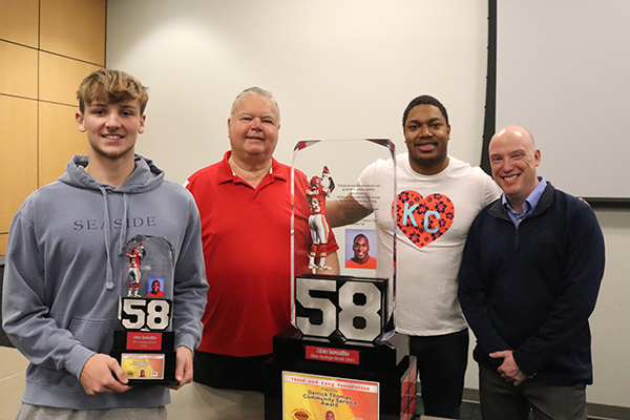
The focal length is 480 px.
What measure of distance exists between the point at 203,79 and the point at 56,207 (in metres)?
2.96

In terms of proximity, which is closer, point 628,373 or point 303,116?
point 628,373

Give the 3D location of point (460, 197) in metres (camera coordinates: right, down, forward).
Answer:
(0.60, -0.05, 1.98)

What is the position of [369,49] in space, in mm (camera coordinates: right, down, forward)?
(392, -1160, 3479)

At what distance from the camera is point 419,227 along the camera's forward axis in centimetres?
194

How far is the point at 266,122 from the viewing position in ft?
6.31

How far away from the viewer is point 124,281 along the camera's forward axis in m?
1.22

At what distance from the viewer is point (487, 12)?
3.17 metres

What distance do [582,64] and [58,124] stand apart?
3.87 meters

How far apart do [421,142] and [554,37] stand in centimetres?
166

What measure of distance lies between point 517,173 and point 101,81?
56.3 inches

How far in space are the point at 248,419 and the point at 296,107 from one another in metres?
2.62

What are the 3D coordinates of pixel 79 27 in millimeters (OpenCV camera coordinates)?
(-1985, -1534, 4043)

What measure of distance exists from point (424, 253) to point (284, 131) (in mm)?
2093

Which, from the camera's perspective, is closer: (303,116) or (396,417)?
(396,417)

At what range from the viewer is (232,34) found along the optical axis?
385 centimetres

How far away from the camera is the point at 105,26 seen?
4297 mm

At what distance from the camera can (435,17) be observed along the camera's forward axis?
130 inches

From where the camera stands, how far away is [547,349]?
1.68 meters

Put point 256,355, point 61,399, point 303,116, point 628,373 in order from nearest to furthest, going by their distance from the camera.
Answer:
point 61,399
point 256,355
point 628,373
point 303,116

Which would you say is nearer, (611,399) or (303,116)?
(611,399)

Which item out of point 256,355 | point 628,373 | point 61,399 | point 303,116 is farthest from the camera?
point 303,116

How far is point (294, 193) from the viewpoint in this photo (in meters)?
1.44
